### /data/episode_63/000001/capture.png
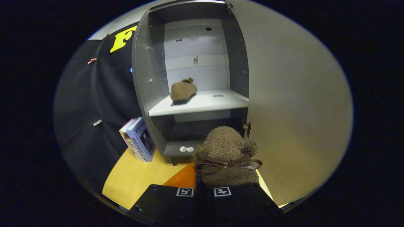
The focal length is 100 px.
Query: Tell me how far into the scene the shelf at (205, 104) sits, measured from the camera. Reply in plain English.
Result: The camera is separated from the shelf at (205, 104) by 33.2 centimeters.
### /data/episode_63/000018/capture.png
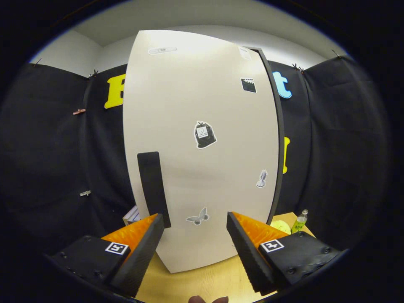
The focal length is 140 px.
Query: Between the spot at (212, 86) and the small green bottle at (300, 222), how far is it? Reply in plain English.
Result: The spot at (212, 86) lies at a distance from the small green bottle at (300, 222) of about 74.8 centimeters.
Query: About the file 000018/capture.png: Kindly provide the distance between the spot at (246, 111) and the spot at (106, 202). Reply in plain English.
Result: The distance from the spot at (246, 111) to the spot at (106, 202) is 111.7 centimeters.
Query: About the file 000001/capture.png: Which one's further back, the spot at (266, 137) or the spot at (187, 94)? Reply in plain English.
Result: Of the spot at (266, 137) and the spot at (187, 94), the one farther from the camera is the spot at (187, 94).
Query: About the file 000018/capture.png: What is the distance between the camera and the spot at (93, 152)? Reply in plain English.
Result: In camera coordinates, the spot at (93, 152) has a depth of 76.5 centimeters.
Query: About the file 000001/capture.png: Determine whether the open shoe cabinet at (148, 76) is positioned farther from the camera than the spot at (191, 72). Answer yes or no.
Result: no
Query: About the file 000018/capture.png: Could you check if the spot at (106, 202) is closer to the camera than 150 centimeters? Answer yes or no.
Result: yes
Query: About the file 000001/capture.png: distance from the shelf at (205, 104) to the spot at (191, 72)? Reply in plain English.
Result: As the crow flies, the shelf at (205, 104) to the spot at (191, 72) is 27.5 centimeters.
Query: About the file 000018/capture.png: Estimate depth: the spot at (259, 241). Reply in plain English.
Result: The photo places the spot at (259, 241) at a depth of 7.4 centimeters.
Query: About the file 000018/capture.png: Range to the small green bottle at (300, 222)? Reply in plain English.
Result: From the lens, the small green bottle at (300, 222) is about 46.2 centimeters away.
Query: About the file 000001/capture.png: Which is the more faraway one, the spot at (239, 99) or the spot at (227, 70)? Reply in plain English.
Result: Between the spot at (227, 70) and the spot at (239, 99), the one that lies farther from the camera is the spot at (227, 70).
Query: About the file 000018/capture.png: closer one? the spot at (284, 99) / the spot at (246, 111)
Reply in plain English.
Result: In the depth comparison of the spot at (284, 99) and the spot at (246, 111), the closer one is the spot at (246, 111).
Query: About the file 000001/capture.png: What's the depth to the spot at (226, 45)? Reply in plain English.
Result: The camera sees the spot at (226, 45) at a depth of 40.1 centimeters.
